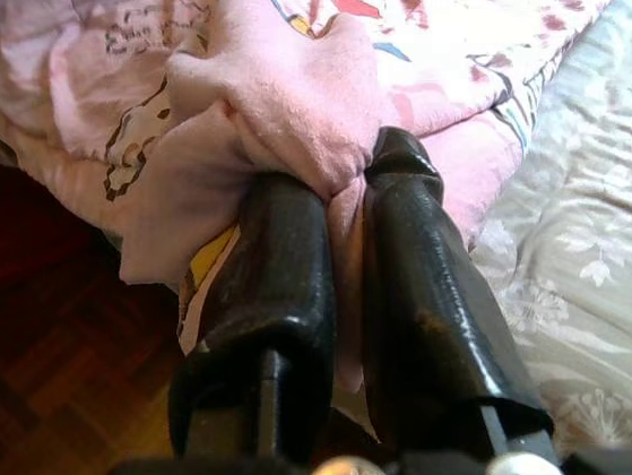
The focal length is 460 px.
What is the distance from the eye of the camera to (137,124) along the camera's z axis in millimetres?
484

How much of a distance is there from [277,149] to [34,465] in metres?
0.955

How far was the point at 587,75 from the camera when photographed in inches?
24.57

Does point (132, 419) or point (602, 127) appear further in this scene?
point (132, 419)

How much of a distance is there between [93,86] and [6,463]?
68.7 centimetres

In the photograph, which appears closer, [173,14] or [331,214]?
[331,214]

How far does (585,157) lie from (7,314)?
3.377 feet

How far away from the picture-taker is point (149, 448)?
785 mm

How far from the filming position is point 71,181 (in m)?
0.480

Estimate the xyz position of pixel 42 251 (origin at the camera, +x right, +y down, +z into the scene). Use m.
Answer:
(-0.538, 0.028, 0.891)

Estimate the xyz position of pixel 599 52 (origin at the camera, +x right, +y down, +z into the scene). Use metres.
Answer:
(0.417, -0.272, 0.657)

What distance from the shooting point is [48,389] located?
0.830 meters

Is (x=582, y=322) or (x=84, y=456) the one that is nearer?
(x=582, y=322)

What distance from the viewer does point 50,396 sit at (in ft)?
2.710

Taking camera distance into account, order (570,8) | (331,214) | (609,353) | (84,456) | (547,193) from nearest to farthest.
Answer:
(331,214) < (609,353) < (547,193) < (570,8) < (84,456)

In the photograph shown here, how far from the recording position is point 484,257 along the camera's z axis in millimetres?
455

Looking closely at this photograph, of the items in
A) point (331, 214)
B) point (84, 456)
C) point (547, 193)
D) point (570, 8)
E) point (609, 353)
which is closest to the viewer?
point (331, 214)

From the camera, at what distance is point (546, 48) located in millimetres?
533

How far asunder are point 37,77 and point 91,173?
154mm

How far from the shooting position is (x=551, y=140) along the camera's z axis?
1.794 ft

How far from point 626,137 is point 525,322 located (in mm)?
312

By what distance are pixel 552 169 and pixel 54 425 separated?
2.943 feet

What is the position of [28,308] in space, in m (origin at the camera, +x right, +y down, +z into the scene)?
(-0.571, 0.141, 0.901)
